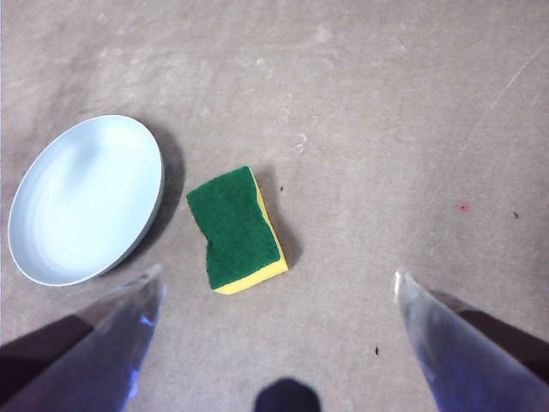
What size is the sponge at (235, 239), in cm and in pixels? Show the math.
Physical size ≈ 10.4 cm
Edge pixels: (213, 179), (252, 285)
Size in the image = √((252 − 213)² + (285 − 179)²) = 113 px
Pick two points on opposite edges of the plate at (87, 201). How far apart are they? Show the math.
Physical size ≈ 19.3 cm
Edge pixels: (28, 276), (144, 126)
Size in the image = √((144 − 28)² + (276 − 126)²) = 190 px
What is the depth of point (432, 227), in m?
0.316
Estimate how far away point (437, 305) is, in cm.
10.6
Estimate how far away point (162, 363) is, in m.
0.348
